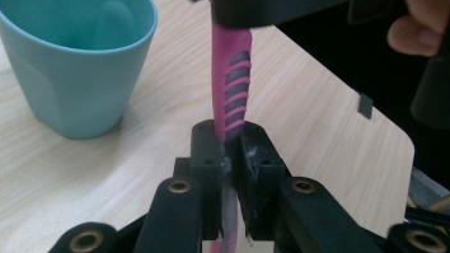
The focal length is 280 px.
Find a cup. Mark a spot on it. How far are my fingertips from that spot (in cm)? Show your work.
Where the fingertips would meet: pixel (223, 144), depth ≈ 11.4 cm
Cup: pixel (74, 50), depth ≈ 13.4 cm
Ahead = object depth - fingertip depth = 13.4 - 11.4 = 2.0 cm
Right of the fingertips ≈ -7.1 cm
Down from the fingertips ≈ -4.4 cm
Straight-line distance = √(ahead² + right² + down²) = √(2.0² + (-7.1)² + (-4.4)²) = 8.6 cm
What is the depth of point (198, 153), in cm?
8.3
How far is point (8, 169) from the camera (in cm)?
18.8
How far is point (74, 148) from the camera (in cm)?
21.2
